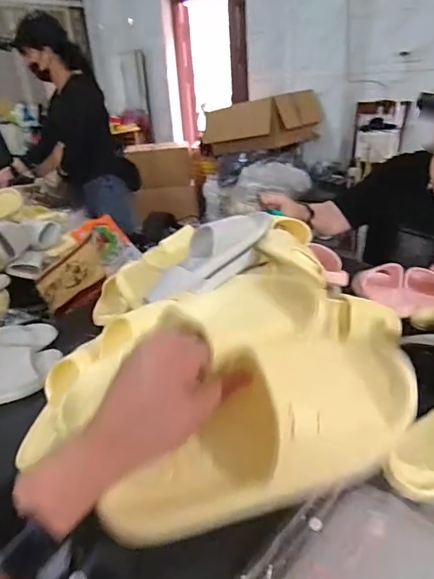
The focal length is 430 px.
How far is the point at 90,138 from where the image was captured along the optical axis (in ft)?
6.739

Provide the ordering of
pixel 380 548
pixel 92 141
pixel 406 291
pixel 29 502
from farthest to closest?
pixel 92 141, pixel 406 291, pixel 380 548, pixel 29 502

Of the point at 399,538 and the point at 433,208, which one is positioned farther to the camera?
the point at 433,208

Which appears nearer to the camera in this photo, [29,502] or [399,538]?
[29,502]

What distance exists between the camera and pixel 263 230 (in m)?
0.810

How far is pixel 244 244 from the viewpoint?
0.791 m

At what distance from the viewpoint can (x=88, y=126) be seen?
6.674 feet

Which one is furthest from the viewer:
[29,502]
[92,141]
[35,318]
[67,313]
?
[92,141]

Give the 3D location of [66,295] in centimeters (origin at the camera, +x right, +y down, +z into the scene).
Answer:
(-35.6, 1.5, 102.5)

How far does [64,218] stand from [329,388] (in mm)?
1842

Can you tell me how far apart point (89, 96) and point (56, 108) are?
0.160 metres

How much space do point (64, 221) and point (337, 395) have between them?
6.034 ft

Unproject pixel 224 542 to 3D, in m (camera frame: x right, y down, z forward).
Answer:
(0.009, 0.309, 0.529)

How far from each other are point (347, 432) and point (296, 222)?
1.967 ft

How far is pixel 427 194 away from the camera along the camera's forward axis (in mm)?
1095

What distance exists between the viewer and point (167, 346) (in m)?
0.327

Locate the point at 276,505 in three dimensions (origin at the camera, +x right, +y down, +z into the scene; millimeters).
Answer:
(41, 149, 298)

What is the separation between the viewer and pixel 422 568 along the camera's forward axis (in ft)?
1.401

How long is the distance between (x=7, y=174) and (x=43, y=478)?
231.7cm

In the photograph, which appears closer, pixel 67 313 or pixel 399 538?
pixel 399 538

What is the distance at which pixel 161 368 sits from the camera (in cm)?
32.2

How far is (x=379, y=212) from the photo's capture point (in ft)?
3.852

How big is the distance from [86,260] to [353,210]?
75.6 centimetres
